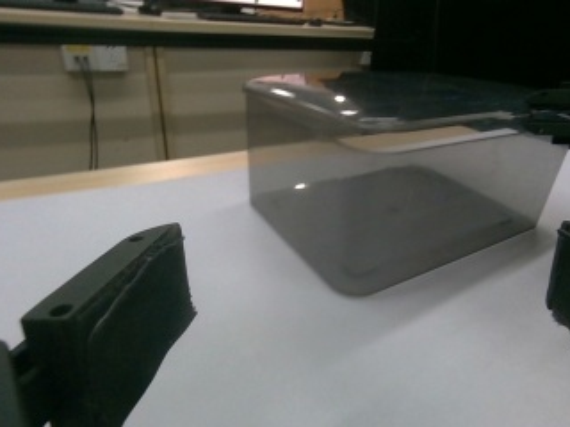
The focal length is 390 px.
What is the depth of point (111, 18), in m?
1.150
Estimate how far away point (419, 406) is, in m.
0.184
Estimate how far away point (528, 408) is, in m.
0.188
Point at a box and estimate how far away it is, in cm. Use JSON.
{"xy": [401, 175], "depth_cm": 21.4}
